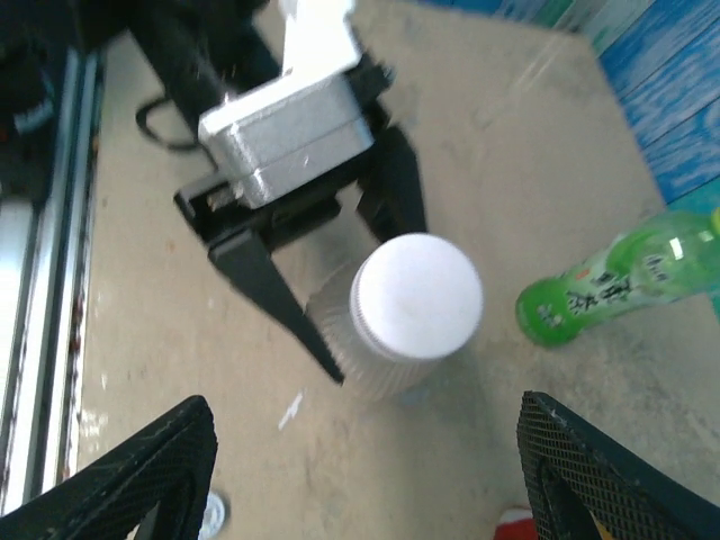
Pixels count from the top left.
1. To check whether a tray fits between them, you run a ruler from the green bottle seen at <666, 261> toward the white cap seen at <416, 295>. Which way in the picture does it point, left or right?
left
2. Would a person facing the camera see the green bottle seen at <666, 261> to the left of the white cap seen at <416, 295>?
yes
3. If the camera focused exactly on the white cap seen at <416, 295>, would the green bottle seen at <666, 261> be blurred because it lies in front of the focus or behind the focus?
behind the focus
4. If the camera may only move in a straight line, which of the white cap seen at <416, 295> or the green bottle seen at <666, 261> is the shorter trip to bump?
the white cap
